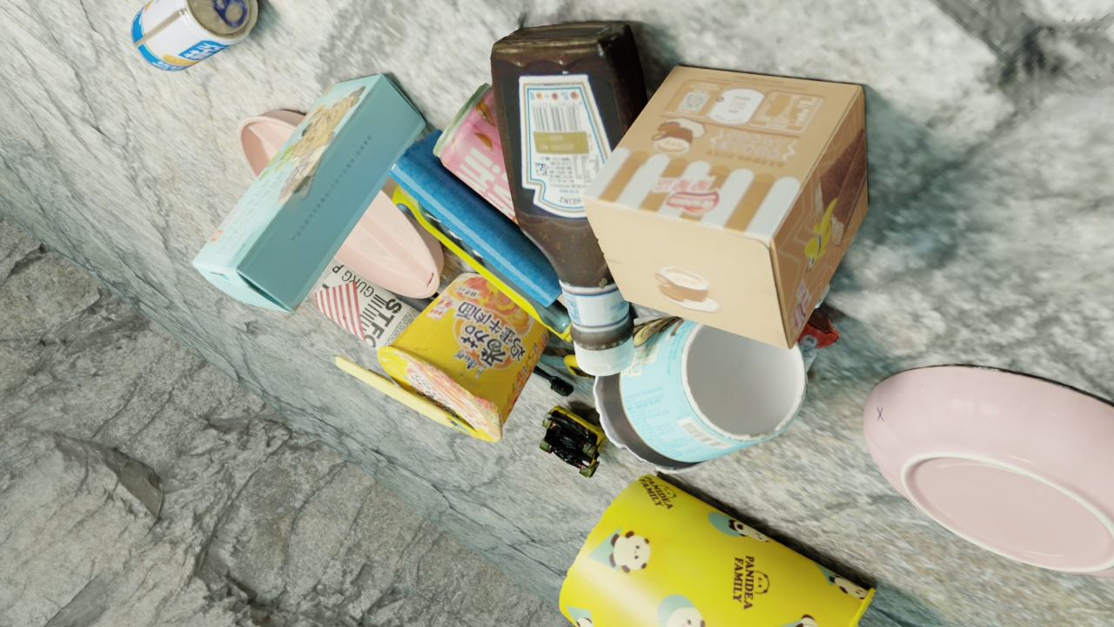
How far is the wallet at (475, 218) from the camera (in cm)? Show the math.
Opposite edges: (408, 147), (557, 297)
Real size across the view: about 14.2 cm
Apparent size = sqrt((557 - 408)^2 + (297 - 147)^2) = 211 px
Focal length: about 800 px
Distance = focal length * real size / apparent size = 800 * 14.2 / 211 = 53.8 cm
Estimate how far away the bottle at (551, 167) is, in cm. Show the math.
Opposite edges: (562, 24), (598, 376)
Real size across the view: about 19.3 cm
Apparent size = sqrt((598 - 562)^2 + (376 - 24)^2) = 354 px
Distance = focal length * real size / apparent size = 800 * 19.3 / 354 = 43.6 cm
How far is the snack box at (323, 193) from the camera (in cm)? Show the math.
Opposite edges: (397, 87), (234, 298)
Real size across the view: about 18.5 cm
Apparent size = sqrt((397 - 234)^2 + (298 - 87)^2) = 267 px
Distance = focal length * real size / apparent size = 800 * 18.5 / 267 = 55.4 cm
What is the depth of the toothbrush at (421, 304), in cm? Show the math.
Opposite edges: (400, 295), (569, 395)
Real size across the view: about 20.3 cm
Apparent size = sqrt((569 - 400)^2 + (395 - 295)^2) = 196 px
Distance = focal length * real size / apparent size = 800 * 20.3 / 196 = 82.9 cm
